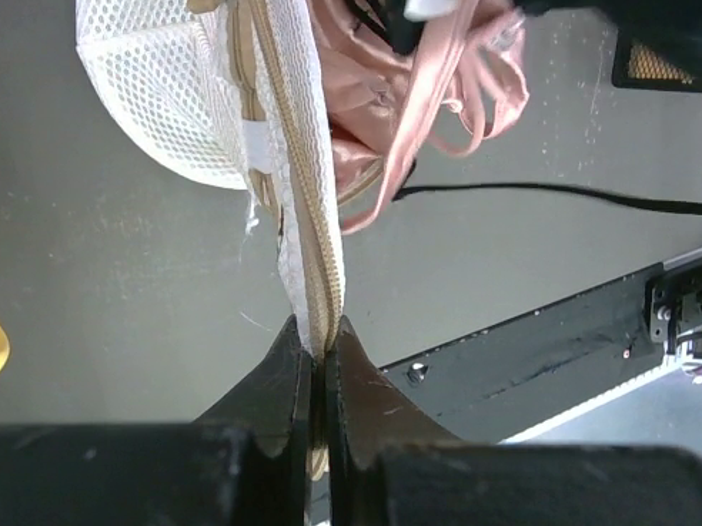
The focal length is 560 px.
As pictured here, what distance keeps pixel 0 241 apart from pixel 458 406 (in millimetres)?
360

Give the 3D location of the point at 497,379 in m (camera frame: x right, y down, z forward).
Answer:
(0.124, 0.100, 0.484)

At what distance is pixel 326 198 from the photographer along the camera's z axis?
116 mm

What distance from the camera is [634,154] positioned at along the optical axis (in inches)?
18.87

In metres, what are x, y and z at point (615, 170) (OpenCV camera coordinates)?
(0.220, -0.077, 0.475)

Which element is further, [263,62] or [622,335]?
[622,335]

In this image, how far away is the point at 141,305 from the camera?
0.332 m

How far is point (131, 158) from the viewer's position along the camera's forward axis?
0.304 m

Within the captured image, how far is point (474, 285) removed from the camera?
1.462 feet

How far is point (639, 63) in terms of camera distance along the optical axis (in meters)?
0.430

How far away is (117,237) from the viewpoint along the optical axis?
1.028 ft

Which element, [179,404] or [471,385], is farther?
[471,385]

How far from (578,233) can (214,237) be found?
30.8 cm

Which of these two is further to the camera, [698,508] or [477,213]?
[477,213]

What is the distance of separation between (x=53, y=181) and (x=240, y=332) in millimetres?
147

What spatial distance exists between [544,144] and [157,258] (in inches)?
11.69

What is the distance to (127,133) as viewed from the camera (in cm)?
28.5
